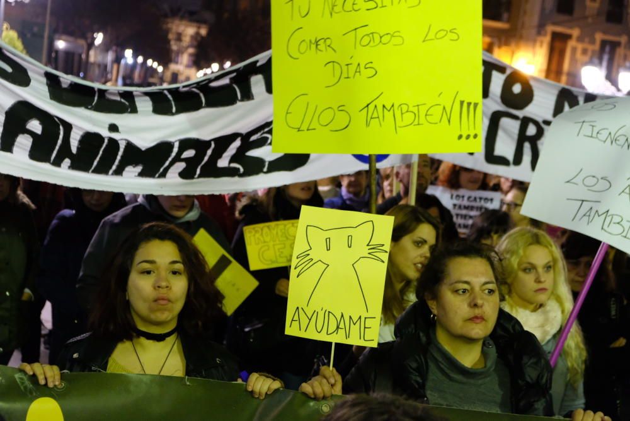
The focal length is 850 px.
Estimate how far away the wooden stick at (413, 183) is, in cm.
504.7
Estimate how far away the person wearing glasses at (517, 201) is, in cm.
612.5
